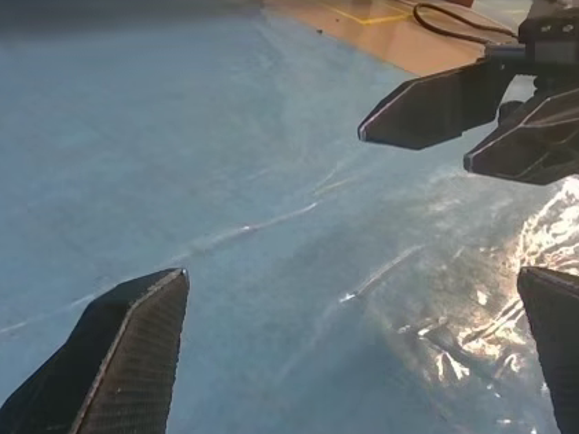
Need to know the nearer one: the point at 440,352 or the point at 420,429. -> The point at 420,429.
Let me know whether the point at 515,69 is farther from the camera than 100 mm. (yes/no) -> Yes.
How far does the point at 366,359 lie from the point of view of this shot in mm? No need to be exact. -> About 224 mm.
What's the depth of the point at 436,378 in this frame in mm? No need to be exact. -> About 225 mm.
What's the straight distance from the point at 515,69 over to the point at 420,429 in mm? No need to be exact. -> About 151 mm.
